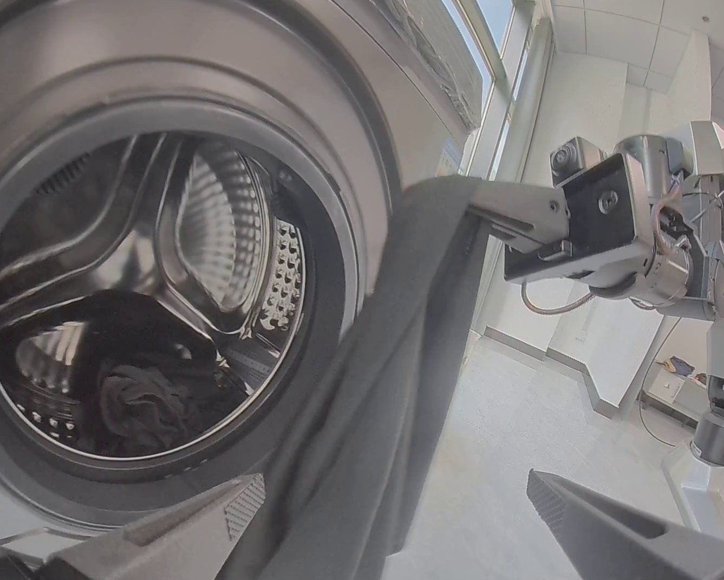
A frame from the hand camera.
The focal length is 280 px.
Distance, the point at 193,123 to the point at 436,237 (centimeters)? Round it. 14 centimeters
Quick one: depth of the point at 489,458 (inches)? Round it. 30 inches
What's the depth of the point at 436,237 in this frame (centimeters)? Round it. 12 centimeters
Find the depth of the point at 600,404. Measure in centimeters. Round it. 135 centimeters
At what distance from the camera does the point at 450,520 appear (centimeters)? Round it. 51 centimeters
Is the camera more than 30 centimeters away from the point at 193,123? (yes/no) no
